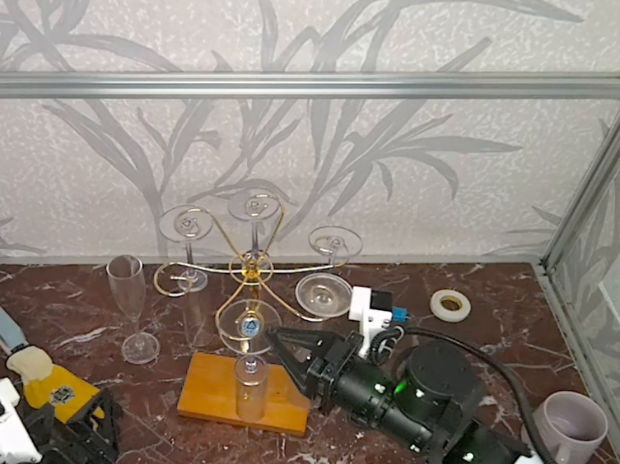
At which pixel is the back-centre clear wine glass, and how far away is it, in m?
(249, 206), 0.830 m
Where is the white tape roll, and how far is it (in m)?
(447, 305), 1.162 m
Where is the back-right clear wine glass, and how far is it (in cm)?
(335, 244), 80.0 cm
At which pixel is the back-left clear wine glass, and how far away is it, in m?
(184, 228), 0.796 m
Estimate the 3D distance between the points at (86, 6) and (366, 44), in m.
0.428
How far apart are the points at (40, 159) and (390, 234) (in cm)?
69.4
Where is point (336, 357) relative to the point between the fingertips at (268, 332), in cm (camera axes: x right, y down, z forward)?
6.5, 2.3, -7.5
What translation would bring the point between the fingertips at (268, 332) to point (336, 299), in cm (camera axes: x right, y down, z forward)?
8.5, -3.8, 5.0
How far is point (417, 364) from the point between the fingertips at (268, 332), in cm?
19.0
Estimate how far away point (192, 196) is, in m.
1.169
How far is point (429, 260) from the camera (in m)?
1.253
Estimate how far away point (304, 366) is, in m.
0.636
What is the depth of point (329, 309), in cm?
72.1
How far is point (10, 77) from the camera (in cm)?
96.3
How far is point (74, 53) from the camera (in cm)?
94.7
